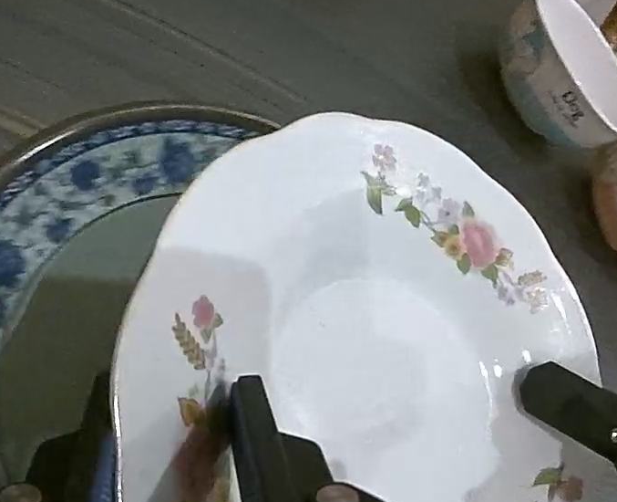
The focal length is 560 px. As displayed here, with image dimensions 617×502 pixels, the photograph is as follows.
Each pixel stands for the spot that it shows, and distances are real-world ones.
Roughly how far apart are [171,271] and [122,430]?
0.04 metres

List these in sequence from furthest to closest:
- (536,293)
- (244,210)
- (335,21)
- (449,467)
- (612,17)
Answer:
(612,17) → (335,21) → (536,293) → (449,467) → (244,210)

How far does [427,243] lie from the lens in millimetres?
181

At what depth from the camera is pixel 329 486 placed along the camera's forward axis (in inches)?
3.32

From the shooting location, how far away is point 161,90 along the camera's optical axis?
0.698 ft

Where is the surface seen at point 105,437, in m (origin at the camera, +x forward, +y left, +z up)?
(0.091, 0.035, -0.034)

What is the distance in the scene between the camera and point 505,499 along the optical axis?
173mm

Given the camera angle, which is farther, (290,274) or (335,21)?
(335,21)

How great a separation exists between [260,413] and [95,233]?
0.310ft

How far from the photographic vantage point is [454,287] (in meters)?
0.19

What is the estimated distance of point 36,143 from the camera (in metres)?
0.15

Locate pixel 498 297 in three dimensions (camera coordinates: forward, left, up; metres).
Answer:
(0.192, -0.068, -0.016)

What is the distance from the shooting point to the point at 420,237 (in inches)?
7.08

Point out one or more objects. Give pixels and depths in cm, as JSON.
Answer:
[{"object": "white scalloped floral porcelain plate", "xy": [368, 302], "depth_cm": 17.0}, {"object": "blue-patterned plate", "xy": [40, 231], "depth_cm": 15.3}]

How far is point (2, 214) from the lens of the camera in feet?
0.46

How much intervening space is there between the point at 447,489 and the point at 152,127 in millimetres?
155

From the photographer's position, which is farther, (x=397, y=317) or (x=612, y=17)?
(x=612, y=17)

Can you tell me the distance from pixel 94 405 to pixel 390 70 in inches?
9.93
